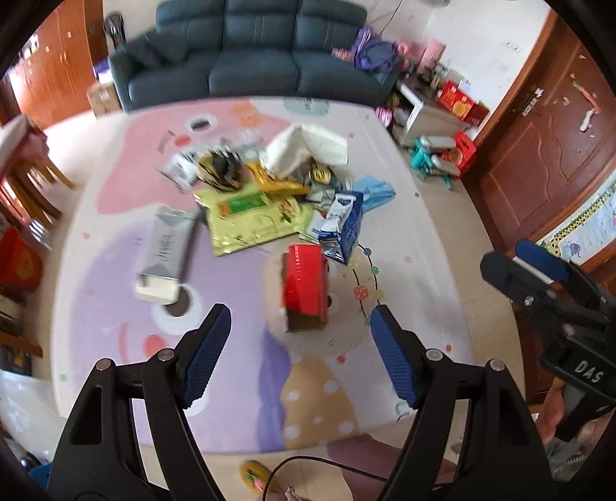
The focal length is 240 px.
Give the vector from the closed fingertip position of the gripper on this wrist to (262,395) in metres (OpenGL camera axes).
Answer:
(-0.046, -0.143, -0.101)

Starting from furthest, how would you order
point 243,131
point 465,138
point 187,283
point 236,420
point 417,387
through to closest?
point 465,138 → point 243,131 → point 187,283 → point 236,420 → point 417,387

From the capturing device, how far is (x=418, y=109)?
138.2 cm

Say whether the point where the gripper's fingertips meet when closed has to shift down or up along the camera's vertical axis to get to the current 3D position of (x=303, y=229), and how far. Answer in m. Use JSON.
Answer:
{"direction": "up", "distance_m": 0.052}

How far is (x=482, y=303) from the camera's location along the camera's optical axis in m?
1.117

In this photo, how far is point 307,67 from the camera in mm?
1364

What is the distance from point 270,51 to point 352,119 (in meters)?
1.673

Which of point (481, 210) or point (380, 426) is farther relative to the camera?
point (481, 210)

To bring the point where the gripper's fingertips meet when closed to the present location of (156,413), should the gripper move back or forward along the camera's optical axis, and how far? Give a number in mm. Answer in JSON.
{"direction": "back", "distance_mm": 84}

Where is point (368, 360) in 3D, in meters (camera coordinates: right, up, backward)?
(0.085, -0.151, -0.269)

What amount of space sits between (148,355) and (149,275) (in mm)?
107

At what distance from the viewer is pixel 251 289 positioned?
0.298 metres

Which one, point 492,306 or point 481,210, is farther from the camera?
point 481,210

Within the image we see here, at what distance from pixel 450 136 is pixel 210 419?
2246mm

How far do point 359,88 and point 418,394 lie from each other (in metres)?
1.874

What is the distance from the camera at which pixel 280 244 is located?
0.336 meters

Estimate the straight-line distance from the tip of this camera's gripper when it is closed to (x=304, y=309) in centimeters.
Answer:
12.2

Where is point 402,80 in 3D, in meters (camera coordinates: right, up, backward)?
(0.818, 1.322, -1.490)

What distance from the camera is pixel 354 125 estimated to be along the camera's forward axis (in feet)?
1.778

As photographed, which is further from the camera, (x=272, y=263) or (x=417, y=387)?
(x=272, y=263)

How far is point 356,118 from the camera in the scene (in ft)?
1.855

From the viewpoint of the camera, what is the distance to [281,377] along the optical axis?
24.7 centimetres

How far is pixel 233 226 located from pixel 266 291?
0.101 m

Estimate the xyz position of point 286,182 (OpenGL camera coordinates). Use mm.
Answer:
(-23, 87, -336)

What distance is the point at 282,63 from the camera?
4.549 feet

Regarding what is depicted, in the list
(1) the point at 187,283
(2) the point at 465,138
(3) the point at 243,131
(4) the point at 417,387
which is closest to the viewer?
(4) the point at 417,387

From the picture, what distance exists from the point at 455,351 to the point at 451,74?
95.67 inches
